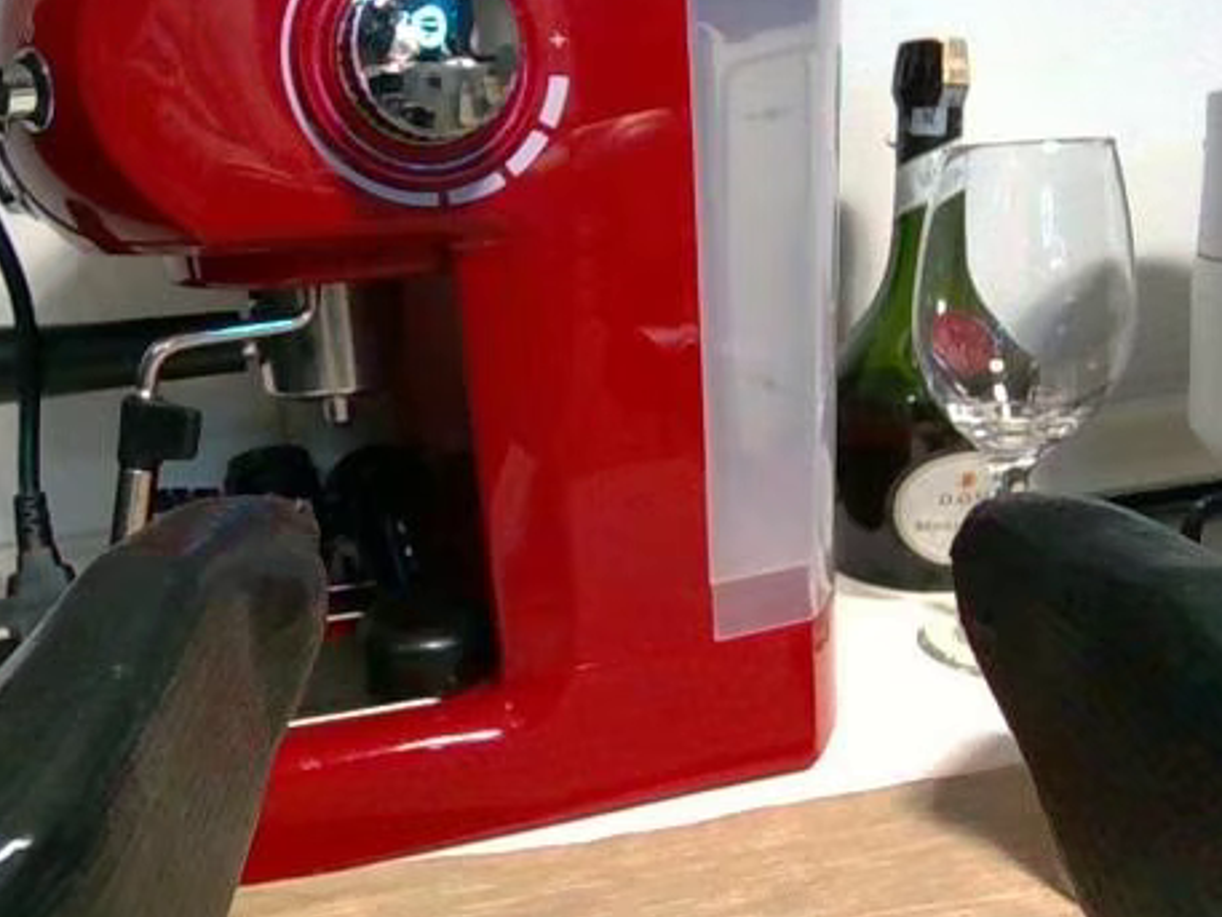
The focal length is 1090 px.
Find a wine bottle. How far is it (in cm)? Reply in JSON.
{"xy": [907, 479], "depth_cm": 45.3}
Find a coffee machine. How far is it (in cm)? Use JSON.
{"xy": [490, 121], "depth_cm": 27.2}
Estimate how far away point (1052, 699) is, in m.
0.08
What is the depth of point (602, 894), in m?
0.29
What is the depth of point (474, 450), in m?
0.31
